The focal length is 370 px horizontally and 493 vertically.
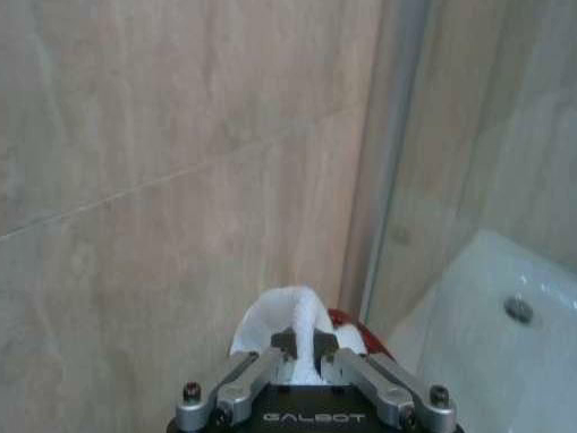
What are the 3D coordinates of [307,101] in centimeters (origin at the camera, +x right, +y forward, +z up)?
(2.0, 38.3, 8.9)

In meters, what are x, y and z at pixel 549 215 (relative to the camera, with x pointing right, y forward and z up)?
(0.275, 0.392, 0.000)

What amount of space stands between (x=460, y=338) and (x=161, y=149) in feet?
1.480

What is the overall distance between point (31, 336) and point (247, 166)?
7.78 inches

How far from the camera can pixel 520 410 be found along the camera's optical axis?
0.466 metres

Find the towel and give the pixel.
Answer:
(290,317)

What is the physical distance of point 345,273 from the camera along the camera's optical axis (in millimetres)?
557

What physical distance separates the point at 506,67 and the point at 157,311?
0.390 metres

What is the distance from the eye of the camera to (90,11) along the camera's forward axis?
0.219 meters

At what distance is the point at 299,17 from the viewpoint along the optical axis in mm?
340

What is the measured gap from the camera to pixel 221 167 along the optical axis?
33.0 centimetres

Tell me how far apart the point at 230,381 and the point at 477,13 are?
39.3 cm

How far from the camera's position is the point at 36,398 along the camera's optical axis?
271mm

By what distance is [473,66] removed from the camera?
0.404 m

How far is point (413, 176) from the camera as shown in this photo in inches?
18.85

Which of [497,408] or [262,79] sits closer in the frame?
[262,79]

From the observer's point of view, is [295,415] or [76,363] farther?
[76,363]

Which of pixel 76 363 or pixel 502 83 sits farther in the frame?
pixel 502 83
